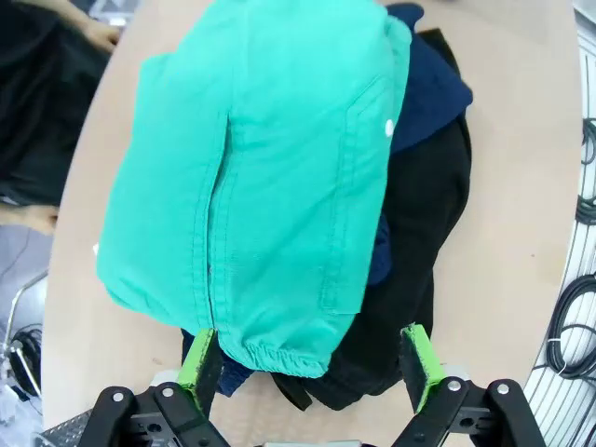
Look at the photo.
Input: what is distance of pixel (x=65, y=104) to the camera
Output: approximately 16.9 inches
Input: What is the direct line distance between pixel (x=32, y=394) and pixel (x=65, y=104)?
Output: approximately 71.1 inches
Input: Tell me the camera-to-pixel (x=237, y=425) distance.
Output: approximately 12.6 inches
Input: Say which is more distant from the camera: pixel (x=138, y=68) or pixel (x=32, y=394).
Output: pixel (x=32, y=394)
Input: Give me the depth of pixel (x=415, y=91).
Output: approximately 10.4 inches
